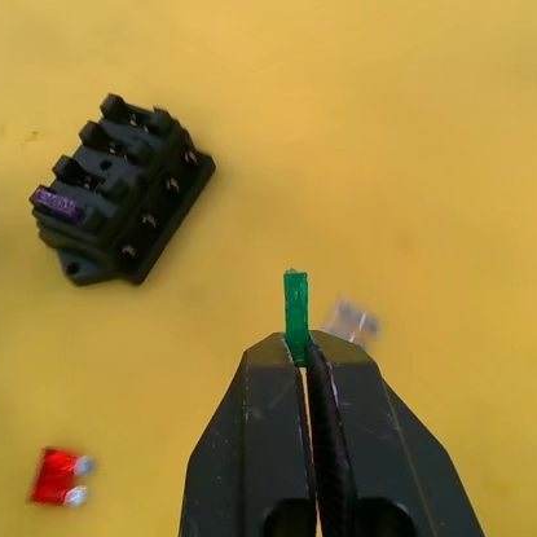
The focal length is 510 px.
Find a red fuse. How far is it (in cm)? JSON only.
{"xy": [61, 466], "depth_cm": 17.6}
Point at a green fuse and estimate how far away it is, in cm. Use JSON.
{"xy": [296, 335], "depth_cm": 9.4}
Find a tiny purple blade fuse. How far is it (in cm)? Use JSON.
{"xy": [47, 201], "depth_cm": 18.7}
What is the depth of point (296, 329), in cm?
9.5
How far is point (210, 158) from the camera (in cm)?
21.8
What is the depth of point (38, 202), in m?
0.187
